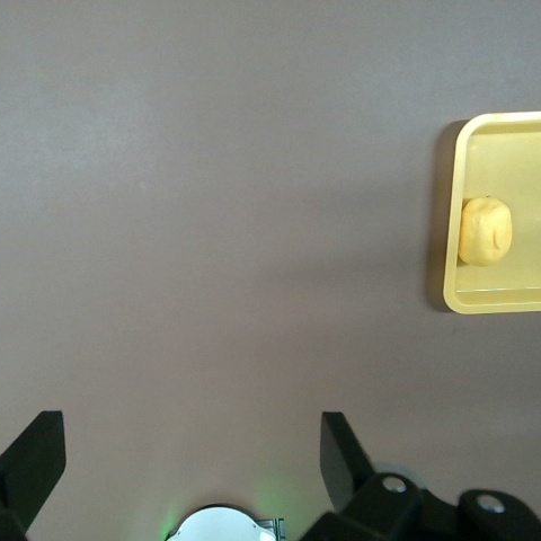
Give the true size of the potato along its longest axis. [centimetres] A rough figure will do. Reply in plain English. I'd put the potato at 9 cm.
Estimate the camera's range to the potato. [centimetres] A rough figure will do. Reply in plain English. 55 cm from the camera.
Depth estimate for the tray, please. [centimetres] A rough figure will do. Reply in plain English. Roughly 57 cm.
